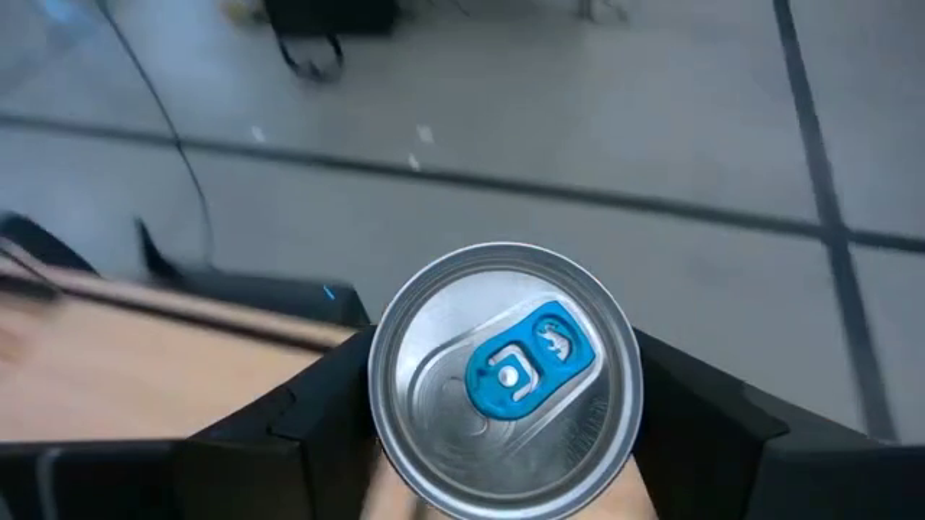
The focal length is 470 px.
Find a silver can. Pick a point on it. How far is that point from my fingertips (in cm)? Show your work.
Where the fingertips would meet: at (505, 341), depth ~ 10.9 cm
Silver can: at (506, 370), depth ~ 8.9 cm
Ahead = object depth - fingertip depth = 8.9 - 10.9 = -2.0 cm
Right of the fingertips ~ -0.2 cm
Down from the fingertips ~ 0.2 cm
Distance = sqrt(ahead**2 + right**2 + down**2) = sqrt((-2.0)**2 + (-0.2)**2 + 0.2**2) = 2.0 cm
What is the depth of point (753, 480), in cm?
6.0
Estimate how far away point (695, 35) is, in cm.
234.5
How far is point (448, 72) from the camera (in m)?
2.242
